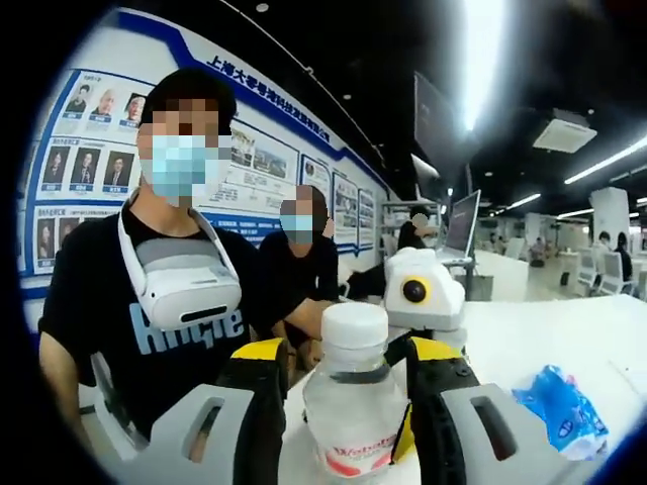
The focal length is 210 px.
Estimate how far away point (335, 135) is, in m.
2.842
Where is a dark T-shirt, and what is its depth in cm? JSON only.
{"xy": [308, 275], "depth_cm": 76.1}
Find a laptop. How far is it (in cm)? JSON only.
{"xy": [455, 252], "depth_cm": 75.9}
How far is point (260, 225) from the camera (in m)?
1.706
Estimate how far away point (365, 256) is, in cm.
430.3
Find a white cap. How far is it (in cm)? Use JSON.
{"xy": [354, 325], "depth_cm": 9.2}
